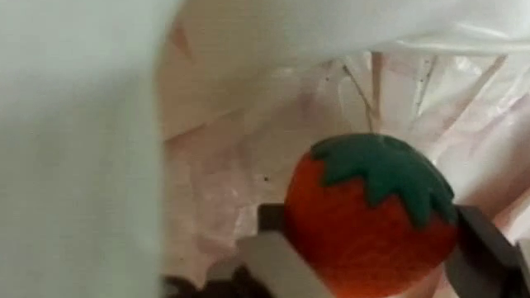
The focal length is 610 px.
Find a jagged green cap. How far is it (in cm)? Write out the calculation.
Position in the image: (386, 167)
Edge pixels: (319, 142), (452, 204)
Span in the image = sqrt((452 - 319)^2 + (204 - 142)^2) = 147 px
Actual span: about 3.8 cm
Depth = focal length * actual span / span in the image = 610 * 3.8 / 147 = 15.8 cm
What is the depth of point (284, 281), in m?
0.118
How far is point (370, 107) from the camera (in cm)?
21.0
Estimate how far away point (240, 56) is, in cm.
17.0
